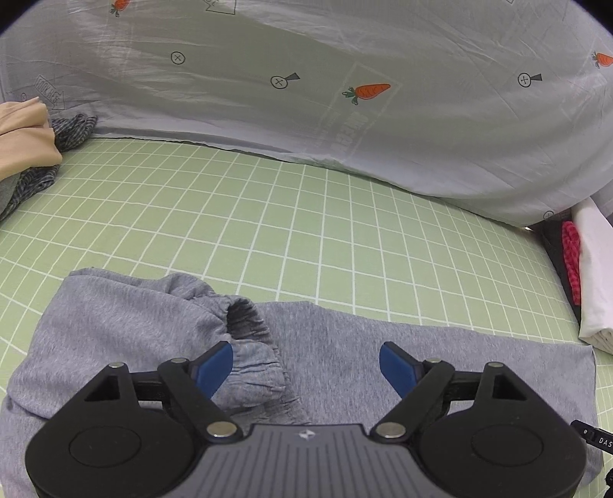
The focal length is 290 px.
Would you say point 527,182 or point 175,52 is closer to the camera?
point 175,52

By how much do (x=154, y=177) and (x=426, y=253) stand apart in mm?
416

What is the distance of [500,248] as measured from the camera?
0.440 m

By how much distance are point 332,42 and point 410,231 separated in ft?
1.018

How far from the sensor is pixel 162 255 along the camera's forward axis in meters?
0.285

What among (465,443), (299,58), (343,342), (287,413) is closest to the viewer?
(465,443)

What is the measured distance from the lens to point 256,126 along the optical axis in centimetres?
45.3

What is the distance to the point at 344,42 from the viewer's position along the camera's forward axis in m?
0.306

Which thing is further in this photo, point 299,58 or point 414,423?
point 299,58

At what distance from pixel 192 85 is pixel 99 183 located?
0.772 ft

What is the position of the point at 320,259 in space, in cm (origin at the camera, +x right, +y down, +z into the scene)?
(1.6, -2.3, 32.5)

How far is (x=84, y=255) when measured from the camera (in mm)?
261

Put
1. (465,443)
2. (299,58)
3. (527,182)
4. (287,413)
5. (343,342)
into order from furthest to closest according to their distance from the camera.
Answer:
1. (527,182)
2. (299,58)
3. (343,342)
4. (287,413)
5. (465,443)

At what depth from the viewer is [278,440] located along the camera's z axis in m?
0.058

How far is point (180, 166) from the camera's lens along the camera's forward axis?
0.403m

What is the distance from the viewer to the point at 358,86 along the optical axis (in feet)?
1.201

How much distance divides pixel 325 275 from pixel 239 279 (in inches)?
3.65

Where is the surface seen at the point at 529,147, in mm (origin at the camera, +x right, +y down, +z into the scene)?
(405, -239, 357)

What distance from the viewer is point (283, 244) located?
1.081 feet

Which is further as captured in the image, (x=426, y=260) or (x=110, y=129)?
(x=110, y=129)

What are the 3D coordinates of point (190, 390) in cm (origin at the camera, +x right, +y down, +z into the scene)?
(-3.5, 3.4, 7.8)

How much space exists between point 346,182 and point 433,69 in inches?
9.61

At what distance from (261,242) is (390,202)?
0.773ft
